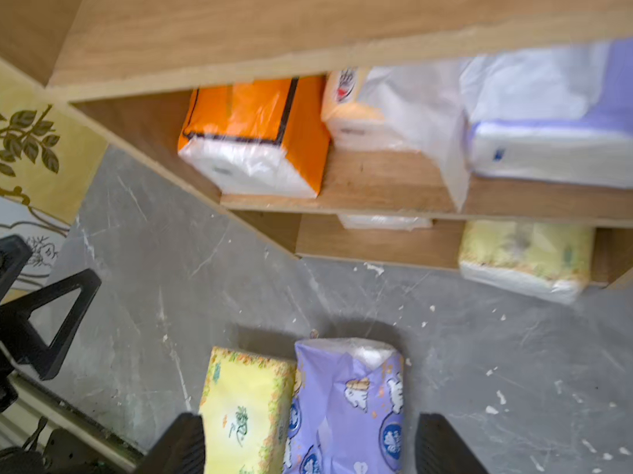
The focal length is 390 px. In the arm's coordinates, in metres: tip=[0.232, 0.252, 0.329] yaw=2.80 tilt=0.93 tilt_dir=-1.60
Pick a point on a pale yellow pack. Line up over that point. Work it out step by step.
Pale yellow pack: pixel (524, 256)
Going straight down, the gripper lands at: (434, 405)
Gap right in the picture ≈ 0.089 m
Gap up in the picture ≈ 0.105 m
Picture right, in the arm's axes = (cos(yaw), sin(yaw)) = (cos(2.80), sin(2.80)) = (-0.942, 0.335)
Picture up, in the arm's axes = (-sin(yaw), cos(yaw)) = (-0.335, -0.942)
Move = gap right × picture right + gap up × picture up = 0.089 × (-0.942, 0.335) + 0.105 × (-0.335, -0.942) = (-0.119, -0.069) m
Goal = tip + move = (0.232, 0.252) + (-0.119, -0.069) = (0.113, 0.183) m
Length of the move = √((-0.119)² + (-0.069)²) = 0.138 m
Lined up to begin with (within 0.02 m)? 0.138 ≥ 0.02, so no
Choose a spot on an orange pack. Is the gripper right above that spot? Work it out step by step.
Orange pack: pixel (252, 127)
Going straight down, the gripper lands at: (434, 405)
Gap right in the picture ≈ -0.067 m
Gap up in the picture ≈ 0.149 m
Picture right, in the arm's axes = (cos(yaw), sin(yaw)) = (cos(2.80), sin(2.80)) = (-0.942, 0.335)
Picture up, in the arm's axes = (-sin(yaw), cos(yaw)) = (-0.335, -0.942)
Move = gap right × picture right + gap up × picture up = -0.067 × (-0.942, 0.335) + 0.149 × (-0.335, -0.942) = (0.013, -0.163) m
Goal = tip + move = (0.232, 0.252) + (0.013, -0.163) = (0.245, 0.089) m
Length of the move = √(0.013² + (-0.163)²) = 0.164 m
Lined up (within 0.02 m)? 0.164 ≥ 0.02, so no
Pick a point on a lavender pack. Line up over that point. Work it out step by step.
Lavender pack: pixel (596, 115)
Going straight down, the gripper lands at: (434, 405)
Gap right in the picture ≈ 0.109 m
Gap up in the picture ≈ 0.123 m
Picture right, in the arm's axes = (cos(yaw), sin(yaw)) = (cos(2.80), sin(2.80)) = (-0.942, 0.335)
Picture up, in the arm's axes = (-sin(yaw), cos(yaw)) = (-0.335, -0.942)
Move = gap right × picture right + gap up × picture up = 0.109 × (-0.942, 0.335) + 0.123 × (-0.335, -0.942) = (-0.144, -0.079) m
Goal = tip + move = (0.232, 0.252) + (-0.144, -0.079) = (0.088, 0.173) m
Length of the move = √((-0.144)² + (-0.079)²) = 0.164 m
Lined up to begin with (within 0.02 m)? 0.164 ≥ 0.02, so no
